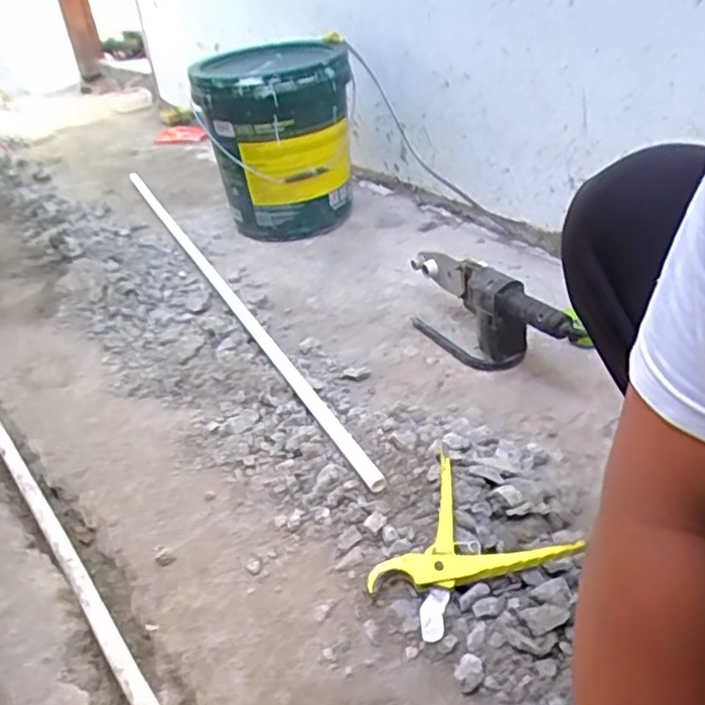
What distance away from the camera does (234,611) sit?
2.089ft

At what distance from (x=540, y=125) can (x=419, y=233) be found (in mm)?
301

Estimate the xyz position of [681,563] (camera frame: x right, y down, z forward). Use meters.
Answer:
(0.160, 0.103, 0.316)

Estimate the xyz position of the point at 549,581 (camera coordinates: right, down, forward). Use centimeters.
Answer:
(18.2, 21.1, 60.0)

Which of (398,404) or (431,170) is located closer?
(398,404)

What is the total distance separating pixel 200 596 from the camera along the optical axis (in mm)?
657

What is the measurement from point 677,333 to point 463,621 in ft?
1.249

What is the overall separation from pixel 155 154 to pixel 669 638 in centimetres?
173.8

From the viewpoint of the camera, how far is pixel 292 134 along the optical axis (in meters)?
1.168

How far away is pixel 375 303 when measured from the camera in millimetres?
1088

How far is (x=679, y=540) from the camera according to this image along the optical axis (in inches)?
12.44

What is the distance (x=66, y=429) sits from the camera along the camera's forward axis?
0.884m

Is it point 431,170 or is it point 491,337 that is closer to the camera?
point 491,337

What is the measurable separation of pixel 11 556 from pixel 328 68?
0.939 m

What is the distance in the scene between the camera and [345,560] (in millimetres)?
668

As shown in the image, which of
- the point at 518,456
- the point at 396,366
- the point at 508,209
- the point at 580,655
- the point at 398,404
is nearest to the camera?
the point at 580,655

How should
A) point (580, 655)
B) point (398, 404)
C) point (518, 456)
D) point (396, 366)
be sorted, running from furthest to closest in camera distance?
1. point (396, 366)
2. point (398, 404)
3. point (518, 456)
4. point (580, 655)

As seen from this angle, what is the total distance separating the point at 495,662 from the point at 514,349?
1.416ft

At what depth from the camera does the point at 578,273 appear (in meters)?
0.455

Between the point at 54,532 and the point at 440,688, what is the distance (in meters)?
0.485

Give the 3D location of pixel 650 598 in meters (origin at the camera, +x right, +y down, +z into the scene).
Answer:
(0.146, 0.121, 0.319)

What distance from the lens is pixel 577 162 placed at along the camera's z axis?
1059 millimetres

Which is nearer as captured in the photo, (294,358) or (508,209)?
(294,358)
